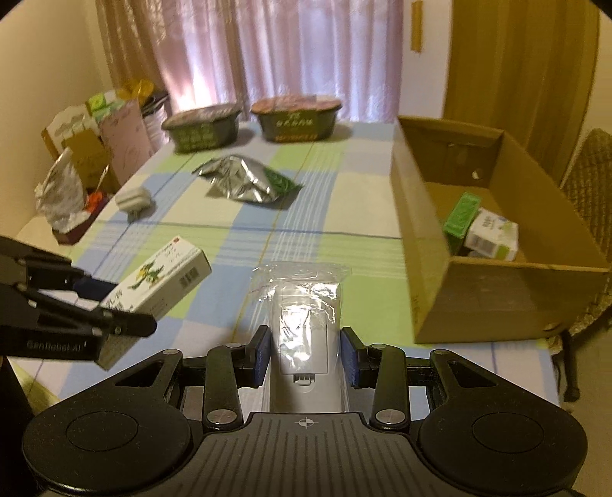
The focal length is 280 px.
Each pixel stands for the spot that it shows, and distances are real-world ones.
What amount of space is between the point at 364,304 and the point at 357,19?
1453 millimetres

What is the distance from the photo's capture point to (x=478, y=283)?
0.204 meters

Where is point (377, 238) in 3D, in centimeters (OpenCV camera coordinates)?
(10.2, -1.4, 40.2)

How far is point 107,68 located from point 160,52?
1.604 feet

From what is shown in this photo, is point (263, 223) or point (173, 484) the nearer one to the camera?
point (173, 484)

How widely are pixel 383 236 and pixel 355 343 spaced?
314 millimetres

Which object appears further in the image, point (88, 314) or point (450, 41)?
point (450, 41)

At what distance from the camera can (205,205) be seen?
48.9 cm

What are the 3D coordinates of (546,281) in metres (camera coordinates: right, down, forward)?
(0.215, 0.026, 0.190)

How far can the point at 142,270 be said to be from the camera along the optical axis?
204 millimetres

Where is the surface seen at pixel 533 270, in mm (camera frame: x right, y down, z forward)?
(189, 15, 184)

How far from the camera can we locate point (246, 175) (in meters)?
0.457

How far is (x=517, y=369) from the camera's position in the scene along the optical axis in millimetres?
238

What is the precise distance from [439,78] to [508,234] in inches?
22.19

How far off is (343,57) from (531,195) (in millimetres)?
1321

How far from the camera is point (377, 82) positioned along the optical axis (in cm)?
132.7

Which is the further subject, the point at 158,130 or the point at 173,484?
the point at 158,130

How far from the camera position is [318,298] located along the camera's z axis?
0.470ft

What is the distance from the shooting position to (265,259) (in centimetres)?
38.8

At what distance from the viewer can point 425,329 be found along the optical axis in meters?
0.261

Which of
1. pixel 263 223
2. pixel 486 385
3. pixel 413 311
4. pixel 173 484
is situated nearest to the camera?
pixel 173 484

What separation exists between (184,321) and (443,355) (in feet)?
1.018

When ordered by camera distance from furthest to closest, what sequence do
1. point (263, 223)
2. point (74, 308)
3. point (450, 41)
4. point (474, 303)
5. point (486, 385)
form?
point (450, 41) → point (263, 223) → point (474, 303) → point (74, 308) → point (486, 385)
